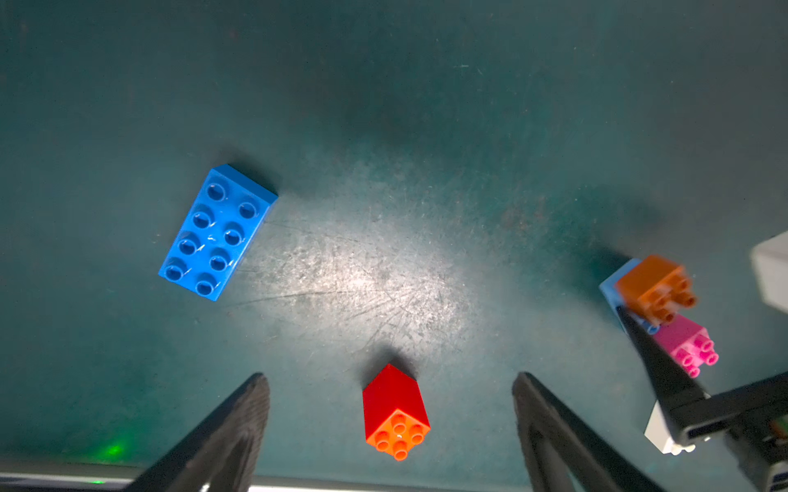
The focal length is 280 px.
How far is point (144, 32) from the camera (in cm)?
13.0
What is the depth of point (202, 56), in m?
0.136
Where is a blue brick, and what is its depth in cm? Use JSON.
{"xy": [218, 232], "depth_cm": 14.3}
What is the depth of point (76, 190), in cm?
14.6
